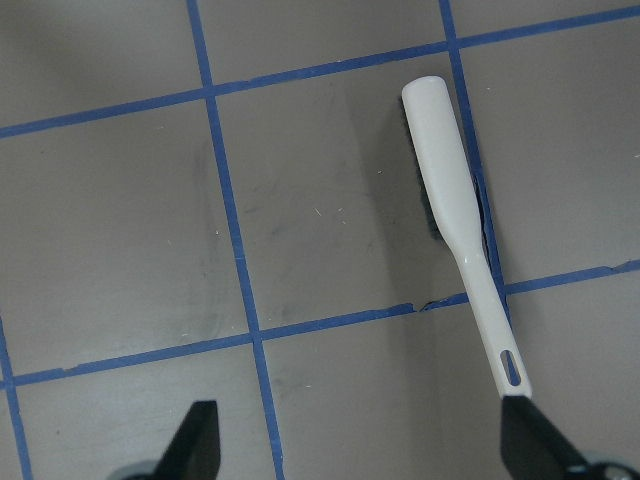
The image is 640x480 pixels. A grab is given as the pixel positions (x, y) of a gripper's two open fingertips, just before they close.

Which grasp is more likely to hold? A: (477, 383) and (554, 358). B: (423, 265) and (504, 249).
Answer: B

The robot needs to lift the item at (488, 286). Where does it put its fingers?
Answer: [[423, 237], [484, 220]]

